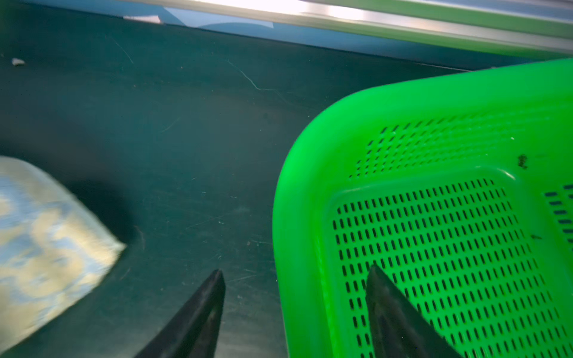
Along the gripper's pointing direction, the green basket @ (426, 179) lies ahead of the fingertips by 97 mm.
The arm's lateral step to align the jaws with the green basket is 131 mm right.
